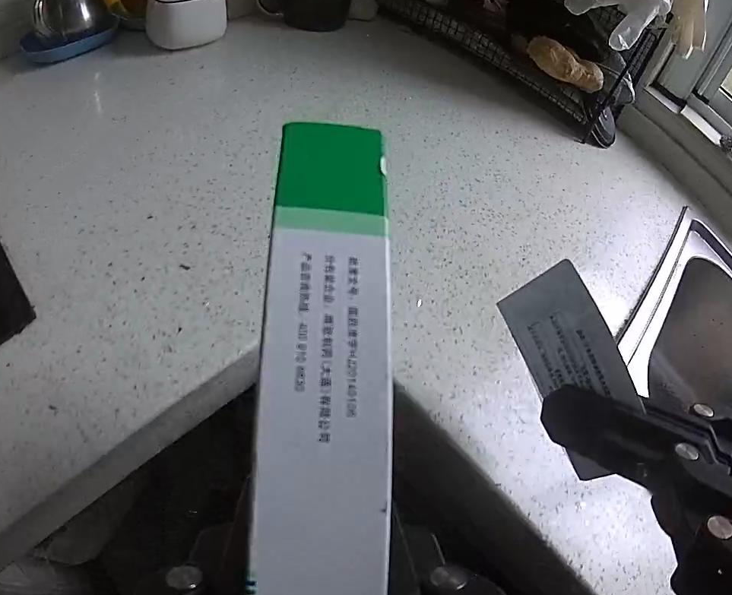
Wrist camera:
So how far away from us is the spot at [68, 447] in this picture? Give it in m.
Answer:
0.186 m
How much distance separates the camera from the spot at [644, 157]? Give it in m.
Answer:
0.532 m
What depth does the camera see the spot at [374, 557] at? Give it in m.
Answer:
0.065 m
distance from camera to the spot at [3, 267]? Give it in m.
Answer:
0.229 m
